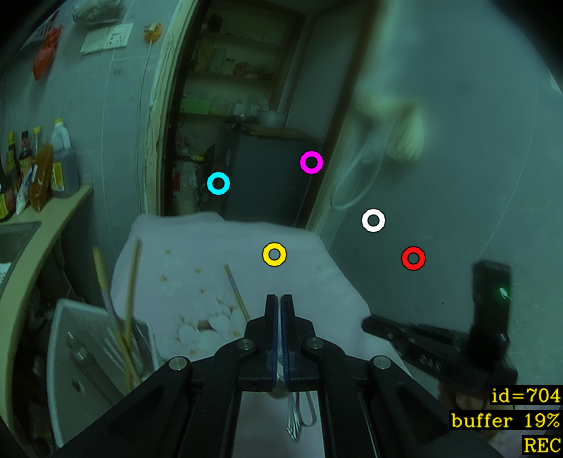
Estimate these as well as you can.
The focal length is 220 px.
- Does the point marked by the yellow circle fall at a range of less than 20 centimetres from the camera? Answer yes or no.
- no
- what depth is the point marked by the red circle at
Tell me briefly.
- About 64.4 centimetres.
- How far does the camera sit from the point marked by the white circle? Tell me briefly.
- It's about 82.2 centimetres away.
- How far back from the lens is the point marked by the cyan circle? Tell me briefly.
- It's about 128.9 centimetres away.
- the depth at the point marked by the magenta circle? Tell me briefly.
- Around 119.5 centimetres.
